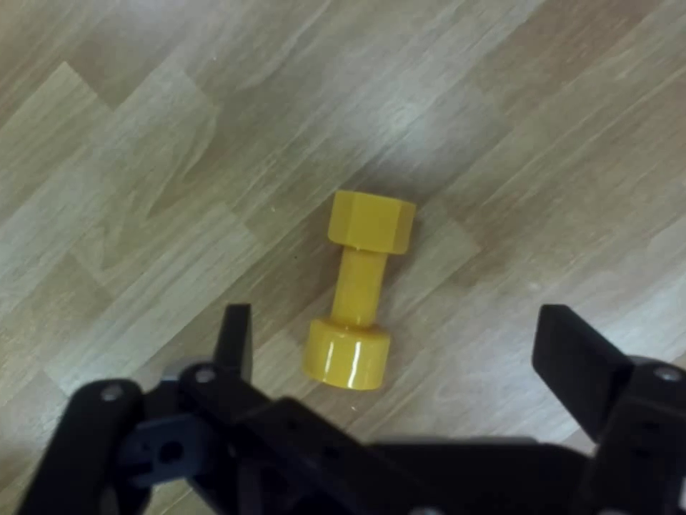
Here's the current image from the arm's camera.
1. I'm wondering whether the narrow shaft located at (360, 277) is less wide than 3 centimeters. Return JSON.
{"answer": true}
2. Give the true size of the narrow shaft located at (360, 277) along its longest axis. In centimeters, please. A rough figure will do. Return JSON.
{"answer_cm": 3}
